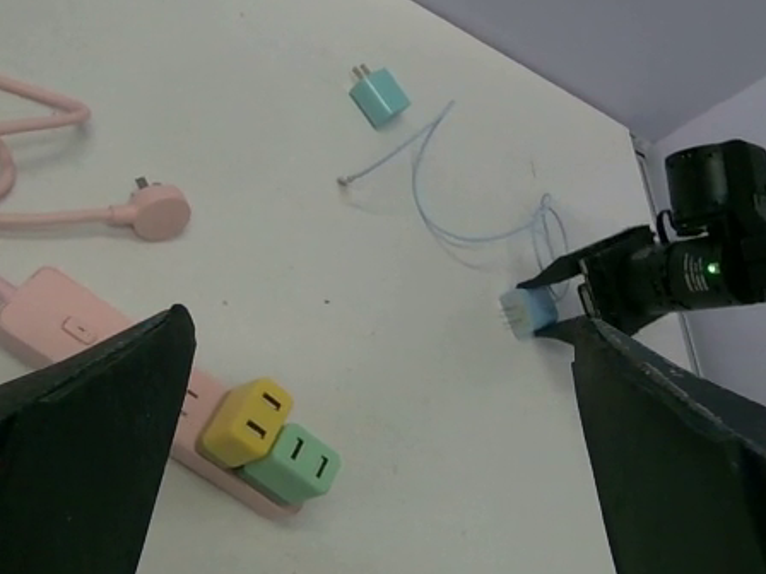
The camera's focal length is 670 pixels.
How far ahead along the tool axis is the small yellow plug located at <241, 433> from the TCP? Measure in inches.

2.6

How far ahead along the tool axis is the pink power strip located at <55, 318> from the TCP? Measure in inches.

4.5

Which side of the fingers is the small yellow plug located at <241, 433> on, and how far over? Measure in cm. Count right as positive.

-8.2

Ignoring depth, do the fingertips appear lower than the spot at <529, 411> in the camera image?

no

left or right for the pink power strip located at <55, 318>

left

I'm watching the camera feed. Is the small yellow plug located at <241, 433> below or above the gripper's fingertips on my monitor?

below

